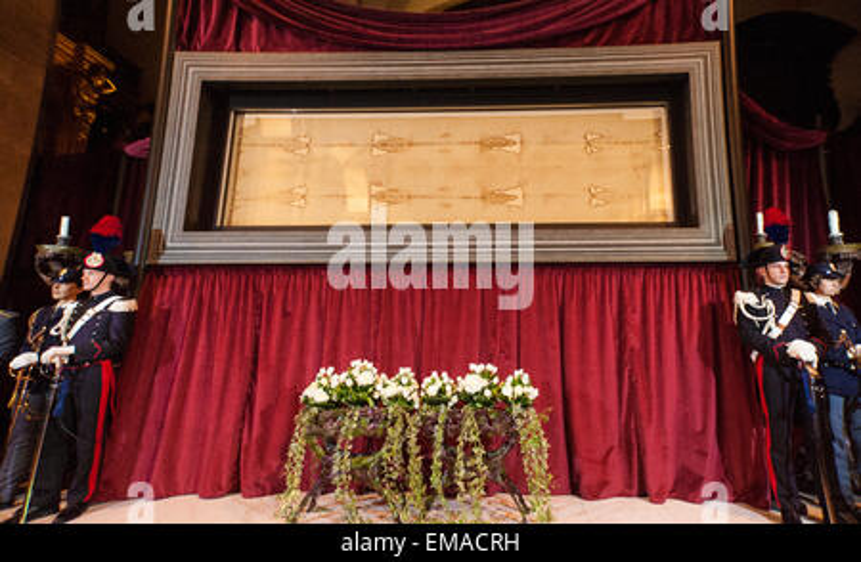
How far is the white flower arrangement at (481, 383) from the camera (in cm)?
347.1
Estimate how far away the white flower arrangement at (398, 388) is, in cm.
353.1
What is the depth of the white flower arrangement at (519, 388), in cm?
343.9
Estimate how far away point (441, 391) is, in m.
3.549
